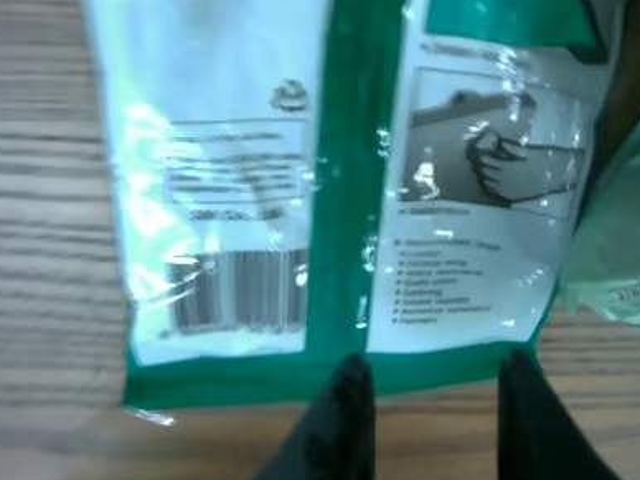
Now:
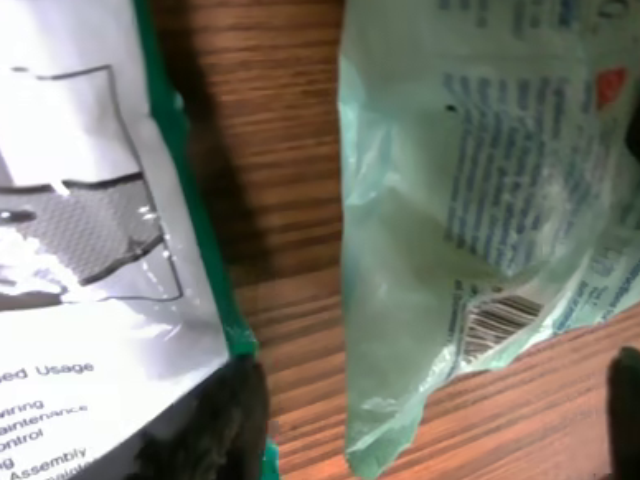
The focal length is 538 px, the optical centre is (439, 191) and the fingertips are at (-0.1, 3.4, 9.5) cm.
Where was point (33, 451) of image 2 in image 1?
[449, 290]
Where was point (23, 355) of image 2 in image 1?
[476, 232]
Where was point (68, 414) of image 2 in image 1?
[471, 275]
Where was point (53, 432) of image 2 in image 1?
[461, 283]
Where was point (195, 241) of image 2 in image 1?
[582, 191]
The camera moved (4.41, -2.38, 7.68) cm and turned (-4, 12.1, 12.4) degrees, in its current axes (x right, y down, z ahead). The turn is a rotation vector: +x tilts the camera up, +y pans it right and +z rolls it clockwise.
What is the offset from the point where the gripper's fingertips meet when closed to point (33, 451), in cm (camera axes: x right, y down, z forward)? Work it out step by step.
In image 1: (449, 290)
Lens distortion: small
Without the rotation = (449, 290) rotated by (4, -12.1, -12.4) degrees = (353, 261)
Disparity in x = 353 - 33 = 320 px
Pixels from centre = 353 - 439 = -86 px
Depth = (focal length · move right - pixels from centre · move ahead) / disparity = (538 · 4.41 - (-86) · 7.68) / 320 = (2372.58 - (-660.48)) / 320 = 3033.06 / 320 = 9.5 cm
Right of the camera = (x - centre x) · depth / focal length = (33 - 439) · 9.5 / 538 = -7.2 cm
Down from the camera = (y - centre y) · depth / focal length = (451 - 191) · 9.5 / 538 = 4.6 cm
From the fingertips = (right, down, depth) - fingertips = (-7.2, 4.6, 9.5) - (-0.1, 3.4, 9.5) = (-7.1, 1.2, 0.0) cm
Between the fingers? no
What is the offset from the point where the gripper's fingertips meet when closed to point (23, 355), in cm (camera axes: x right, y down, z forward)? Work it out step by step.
In image 1: (476, 232)
Lens distortion: small
Without the rotation = (476, 232) rotated by (4, -12.1, -12.4) degrees = (367, 198)
Disparity in x = 367 - 23 = 344 px
Pixels from centre = 367 - 439 = -72 px
Depth = (focal length · move right - pixels from centre · move ahead) / disparity = (538 · 4.41 - (-72) · 7.68) / 344 = (2372.58 - (-552.96)) / 344 = 2925.54 / 344 = 8.5 cm
Right of the camera = (x - centre x) · depth / focal length = (23 - 439) · 8.5 / 538 = -6.6 cm
Down from the camera = (y - centre y) · depth / focal length = (355 - 191) · 8.5 / 538 = 2.6 cm
From the fingertips = (right, down, depth) - fingertips = (-6.6, 2.6, 8.5) - (-0.1, 3.4, 9.5) = (-6.5, -0.8, -1.0) cm
Between the fingers? no
